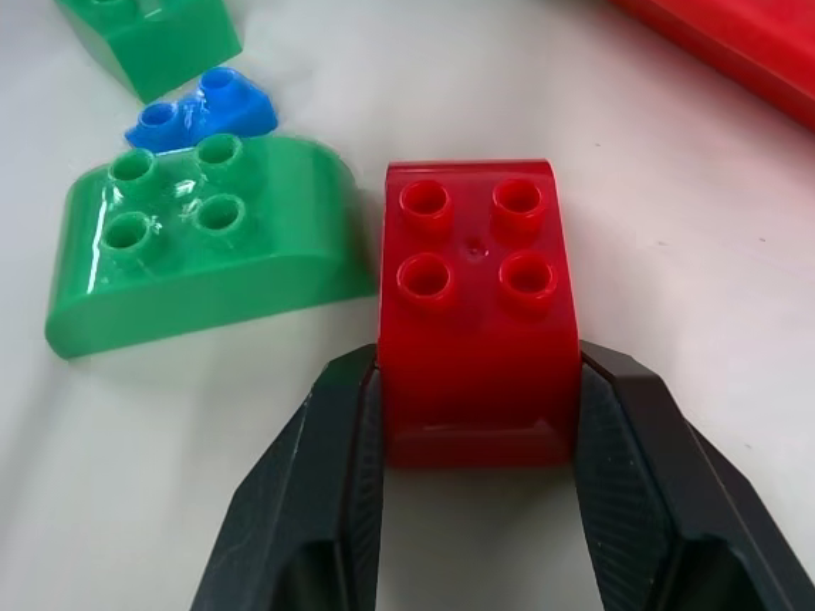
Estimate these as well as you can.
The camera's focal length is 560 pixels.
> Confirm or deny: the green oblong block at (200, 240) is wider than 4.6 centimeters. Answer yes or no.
No.
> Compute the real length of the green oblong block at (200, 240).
Approximately 54 millimeters.
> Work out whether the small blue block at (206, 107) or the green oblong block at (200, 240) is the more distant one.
The small blue block.
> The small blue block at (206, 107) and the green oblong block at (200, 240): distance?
Approximately 47 millimeters.
